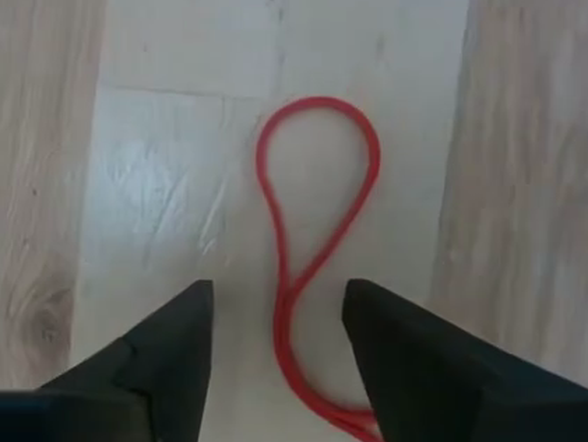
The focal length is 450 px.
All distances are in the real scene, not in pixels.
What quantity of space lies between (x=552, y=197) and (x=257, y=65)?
0.250 ft

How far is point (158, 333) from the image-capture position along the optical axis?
74mm

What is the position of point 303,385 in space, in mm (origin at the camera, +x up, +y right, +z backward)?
(-40, 2, -112)

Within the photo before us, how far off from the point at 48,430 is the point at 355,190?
0.288ft

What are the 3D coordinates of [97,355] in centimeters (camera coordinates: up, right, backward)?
(-2.0, -3.0, -6.5)

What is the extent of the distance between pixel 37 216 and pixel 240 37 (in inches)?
2.67

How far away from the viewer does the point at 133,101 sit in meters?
0.108

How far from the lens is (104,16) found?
106mm

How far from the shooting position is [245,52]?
10.8 cm

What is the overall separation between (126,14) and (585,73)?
0.109 metres

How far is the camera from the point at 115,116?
10.8 cm

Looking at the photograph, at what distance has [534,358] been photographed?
0.375ft

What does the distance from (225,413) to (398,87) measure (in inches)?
3.55

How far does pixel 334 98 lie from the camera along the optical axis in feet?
0.359

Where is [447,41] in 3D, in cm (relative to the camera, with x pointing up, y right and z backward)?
(4.2, 3.6, -10.9)

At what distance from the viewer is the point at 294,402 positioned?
11.3cm

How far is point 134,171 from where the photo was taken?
10.9 centimetres

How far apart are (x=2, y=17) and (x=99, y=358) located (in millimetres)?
94
